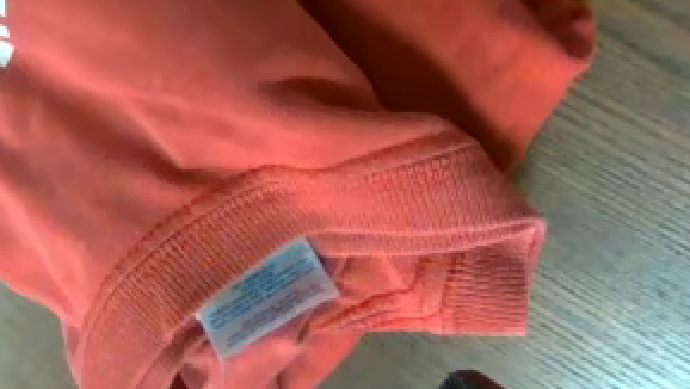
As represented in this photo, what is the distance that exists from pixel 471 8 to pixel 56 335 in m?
0.20

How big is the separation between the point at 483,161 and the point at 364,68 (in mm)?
35

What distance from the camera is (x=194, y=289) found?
0.19 meters

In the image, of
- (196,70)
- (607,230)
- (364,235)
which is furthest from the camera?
(607,230)

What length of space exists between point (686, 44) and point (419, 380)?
0.12 m

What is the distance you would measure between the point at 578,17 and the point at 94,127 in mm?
118

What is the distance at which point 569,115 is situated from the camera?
8.06 inches

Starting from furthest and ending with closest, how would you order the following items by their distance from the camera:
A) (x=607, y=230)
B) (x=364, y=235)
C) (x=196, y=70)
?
(x=607, y=230) > (x=364, y=235) > (x=196, y=70)

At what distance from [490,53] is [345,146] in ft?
0.13

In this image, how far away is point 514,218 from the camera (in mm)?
184

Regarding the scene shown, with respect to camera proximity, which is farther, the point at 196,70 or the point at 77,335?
the point at 77,335

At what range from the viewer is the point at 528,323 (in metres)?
0.23

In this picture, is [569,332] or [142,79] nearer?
[142,79]

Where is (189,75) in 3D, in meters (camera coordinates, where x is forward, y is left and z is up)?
(0.167, 0.034, 0.026)

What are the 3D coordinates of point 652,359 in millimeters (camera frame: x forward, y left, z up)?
(223, -76, -41)

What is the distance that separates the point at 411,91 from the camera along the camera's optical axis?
189 millimetres

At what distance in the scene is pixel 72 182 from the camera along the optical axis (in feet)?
0.64

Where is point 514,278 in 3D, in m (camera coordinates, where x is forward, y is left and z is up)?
(0.198, -0.038, -0.019)

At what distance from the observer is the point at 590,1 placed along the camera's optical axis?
0.19 meters

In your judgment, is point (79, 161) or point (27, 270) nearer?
point (79, 161)

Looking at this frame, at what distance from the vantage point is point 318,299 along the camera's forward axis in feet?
0.65

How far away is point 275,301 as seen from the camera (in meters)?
0.19

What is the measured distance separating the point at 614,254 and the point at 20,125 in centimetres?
15.7
